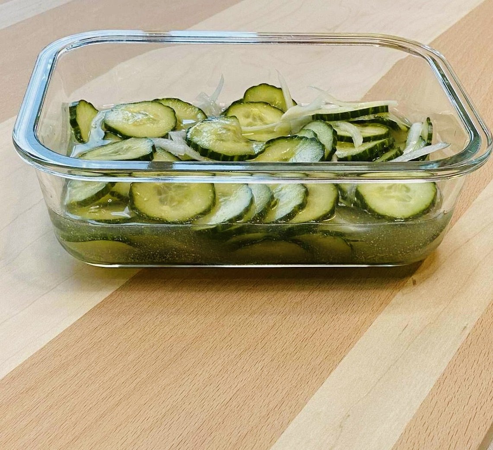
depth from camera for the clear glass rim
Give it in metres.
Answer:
I'd say 0.367 m.
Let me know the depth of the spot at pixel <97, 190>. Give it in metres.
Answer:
I'd estimate 0.385 m.
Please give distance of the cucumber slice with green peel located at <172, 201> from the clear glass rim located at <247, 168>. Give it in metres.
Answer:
They're about 0.039 m apart.
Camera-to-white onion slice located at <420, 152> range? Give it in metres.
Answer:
The depth is 0.423 m.
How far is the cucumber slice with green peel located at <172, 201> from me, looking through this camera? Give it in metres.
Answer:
Its depth is about 0.382 m.
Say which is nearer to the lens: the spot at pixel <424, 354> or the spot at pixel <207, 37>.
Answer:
That's the spot at pixel <424, 354>.
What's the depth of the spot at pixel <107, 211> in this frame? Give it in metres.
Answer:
Around 0.387 m.
